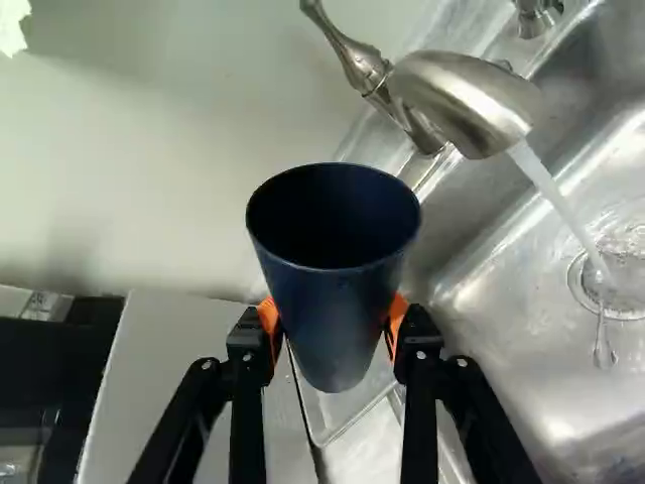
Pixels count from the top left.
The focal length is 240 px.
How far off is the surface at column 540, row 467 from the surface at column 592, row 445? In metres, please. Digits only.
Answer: 0.076
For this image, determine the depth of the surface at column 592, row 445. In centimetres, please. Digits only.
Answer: 31.7
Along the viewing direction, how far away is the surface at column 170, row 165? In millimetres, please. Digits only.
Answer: 383
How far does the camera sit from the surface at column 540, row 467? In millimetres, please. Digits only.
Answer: 332
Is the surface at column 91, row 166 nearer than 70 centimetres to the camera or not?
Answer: Yes
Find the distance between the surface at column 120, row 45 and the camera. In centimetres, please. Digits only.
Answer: 28.1
